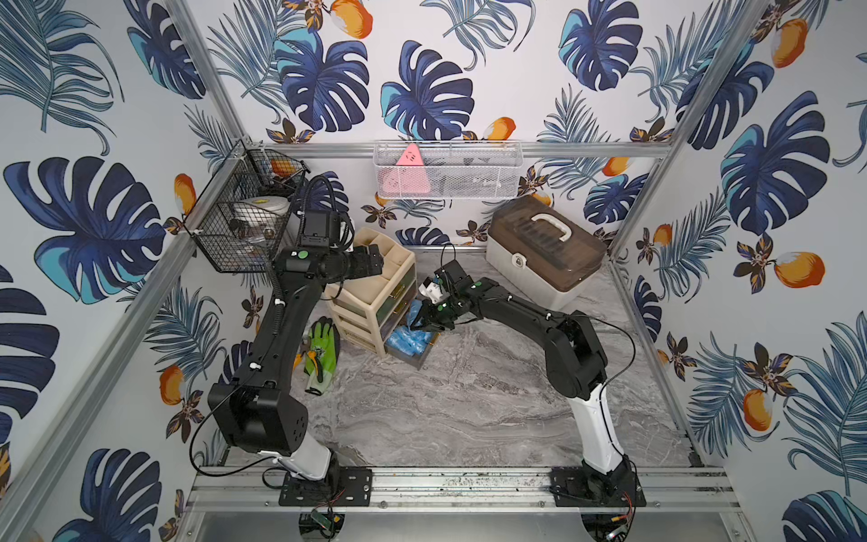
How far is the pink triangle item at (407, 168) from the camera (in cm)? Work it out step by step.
Opposite edges: (407, 143), (407, 193)
Real span ~ 12.9 cm
Span in pixels = 193 - 143 = 50 px
Focal length ~ 340 px
Depth = focal length * real span / span in pixels = 340 * 12.9 / 50 = 87.7 cm
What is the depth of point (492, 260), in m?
1.150
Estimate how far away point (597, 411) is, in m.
0.599
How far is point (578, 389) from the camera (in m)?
0.559
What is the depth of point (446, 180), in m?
0.972
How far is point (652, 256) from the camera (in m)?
1.058
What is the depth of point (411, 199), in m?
1.130
